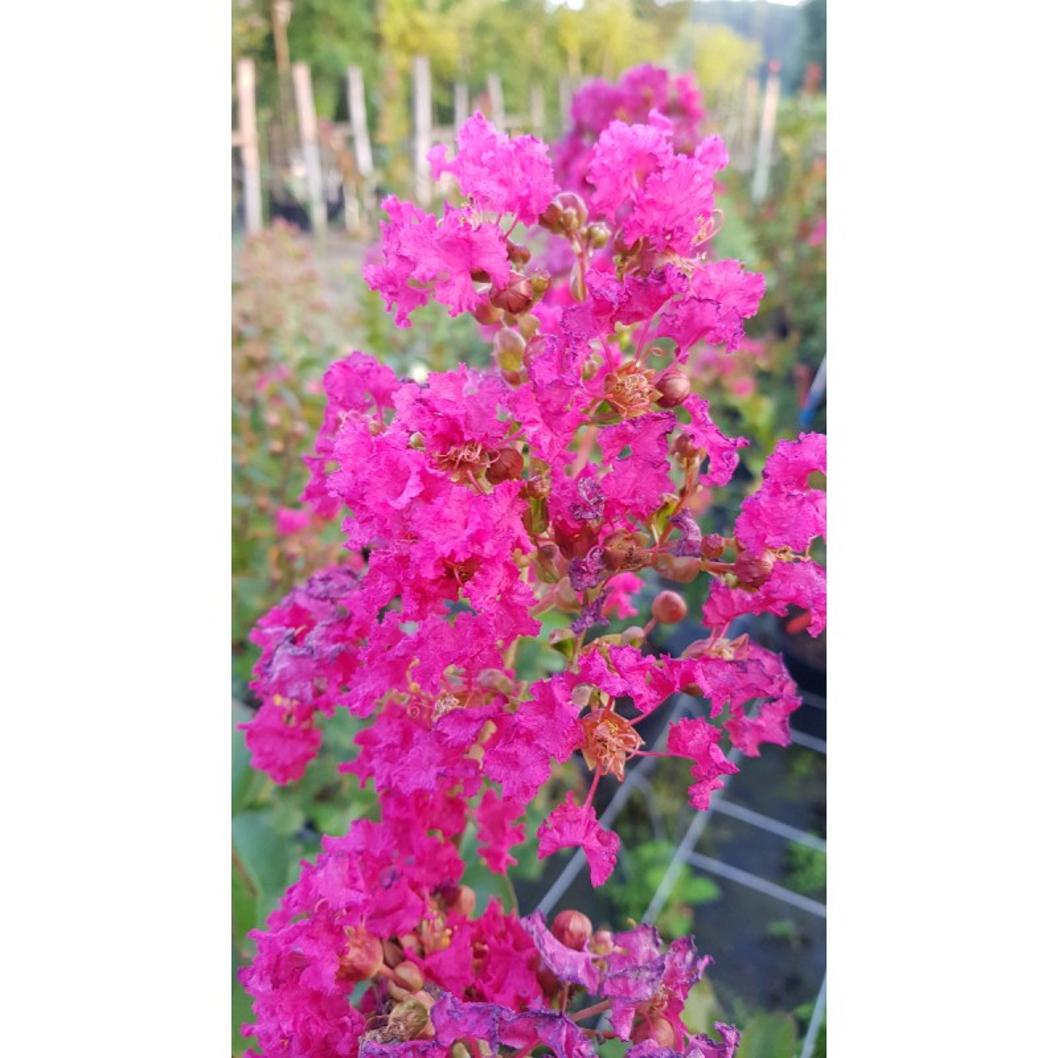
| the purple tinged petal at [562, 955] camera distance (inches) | 14.4 |
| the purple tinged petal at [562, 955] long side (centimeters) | 3.0 |
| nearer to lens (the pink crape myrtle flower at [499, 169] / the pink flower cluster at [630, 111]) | pink crape myrtle flower |
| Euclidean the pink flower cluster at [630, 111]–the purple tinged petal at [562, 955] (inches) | 15.5 |
